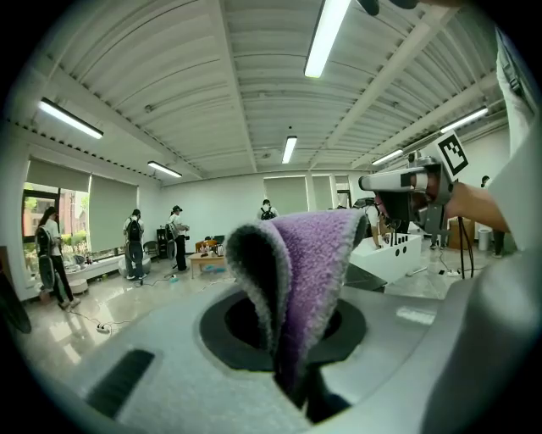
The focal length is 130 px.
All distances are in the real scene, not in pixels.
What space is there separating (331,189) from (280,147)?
264.3cm

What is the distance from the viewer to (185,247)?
8.906ft

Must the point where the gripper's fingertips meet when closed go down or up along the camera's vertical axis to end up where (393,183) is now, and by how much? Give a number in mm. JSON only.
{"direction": "up", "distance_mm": 97}

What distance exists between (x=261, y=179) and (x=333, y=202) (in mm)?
2826

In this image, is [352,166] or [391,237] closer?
[391,237]

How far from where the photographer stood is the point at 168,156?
2.35 meters

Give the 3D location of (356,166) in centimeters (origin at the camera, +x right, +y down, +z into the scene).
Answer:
(301.8, -175.0, 419.4)

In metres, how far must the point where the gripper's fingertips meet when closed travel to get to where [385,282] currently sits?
0.72

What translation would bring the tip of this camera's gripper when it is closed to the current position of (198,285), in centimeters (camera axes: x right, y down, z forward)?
(-142.0, 127.5, 187.7)

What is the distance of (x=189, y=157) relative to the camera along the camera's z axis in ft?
9.41

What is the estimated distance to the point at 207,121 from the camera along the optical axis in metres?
1.84

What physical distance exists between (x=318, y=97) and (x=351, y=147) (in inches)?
88.41

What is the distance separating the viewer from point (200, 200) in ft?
13.54

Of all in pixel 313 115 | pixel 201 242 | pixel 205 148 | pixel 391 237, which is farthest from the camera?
pixel 201 242

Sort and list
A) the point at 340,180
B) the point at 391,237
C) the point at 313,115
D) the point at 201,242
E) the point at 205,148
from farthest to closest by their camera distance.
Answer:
the point at 340,180 → the point at 201,242 → the point at 205,148 → the point at 313,115 → the point at 391,237

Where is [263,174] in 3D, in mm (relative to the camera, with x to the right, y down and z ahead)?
(-402, -1385, 4419)

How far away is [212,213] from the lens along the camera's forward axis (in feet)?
13.76

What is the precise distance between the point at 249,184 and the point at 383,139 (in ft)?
14.18

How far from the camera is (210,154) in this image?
9.817 ft

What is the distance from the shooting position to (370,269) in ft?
4.48

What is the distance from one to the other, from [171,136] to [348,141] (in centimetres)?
412.3

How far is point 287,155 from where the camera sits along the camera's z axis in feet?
9.52

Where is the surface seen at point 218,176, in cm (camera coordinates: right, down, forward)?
(-196.0, -125.9, 411.5)

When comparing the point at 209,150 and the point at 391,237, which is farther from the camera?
the point at 209,150

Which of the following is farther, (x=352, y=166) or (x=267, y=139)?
(x=352, y=166)

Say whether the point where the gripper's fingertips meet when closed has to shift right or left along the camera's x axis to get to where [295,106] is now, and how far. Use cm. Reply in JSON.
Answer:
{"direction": "right", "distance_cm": 33.4}

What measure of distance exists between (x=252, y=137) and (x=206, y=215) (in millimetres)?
3035
